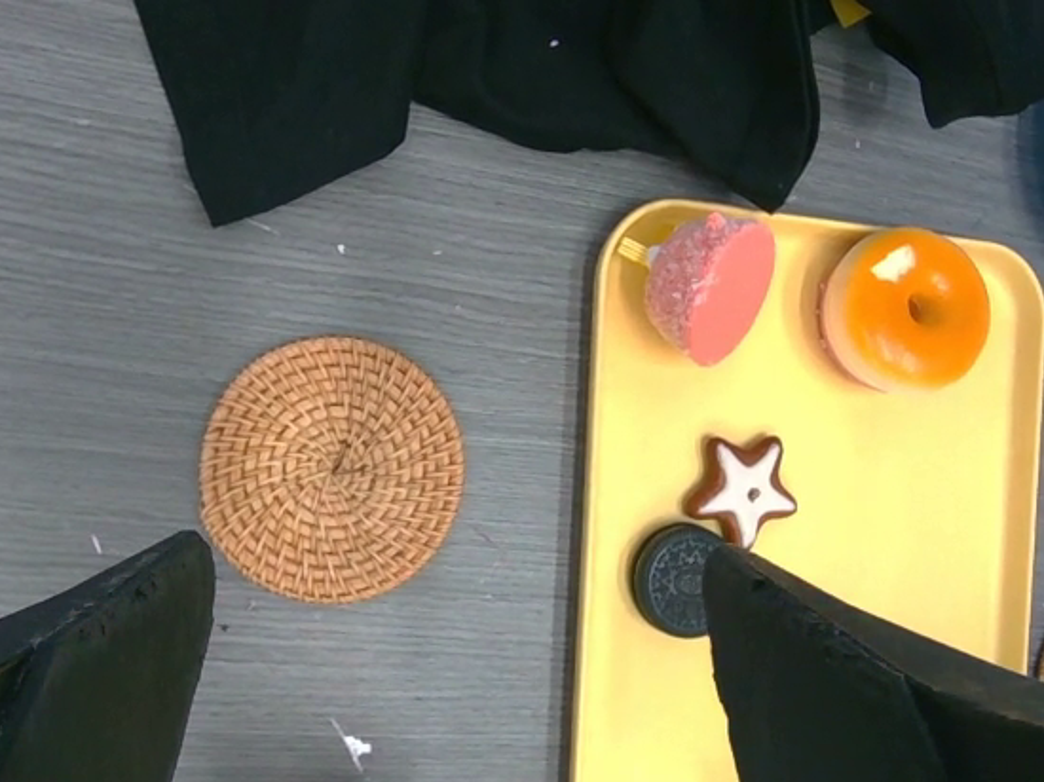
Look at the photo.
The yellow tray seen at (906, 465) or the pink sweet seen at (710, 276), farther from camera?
Between the yellow tray seen at (906, 465) and the pink sweet seen at (710, 276), the more distant from the lens is the yellow tray.
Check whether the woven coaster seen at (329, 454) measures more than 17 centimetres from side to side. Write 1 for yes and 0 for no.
0
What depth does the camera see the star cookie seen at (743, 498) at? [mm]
Relative to the camera, the star cookie seen at (743, 498) sits at a depth of 335 millimetres.
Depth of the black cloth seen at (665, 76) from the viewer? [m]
The black cloth seen at (665, 76) is at a depth of 0.298 metres.
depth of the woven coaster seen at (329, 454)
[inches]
Seen from the camera, the woven coaster seen at (329, 454) lies at a depth of 11.8 inches.
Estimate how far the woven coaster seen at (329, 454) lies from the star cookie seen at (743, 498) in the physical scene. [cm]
The estimated distance from the woven coaster seen at (329, 454) to the star cookie seen at (743, 498) is 16.8 centimetres.
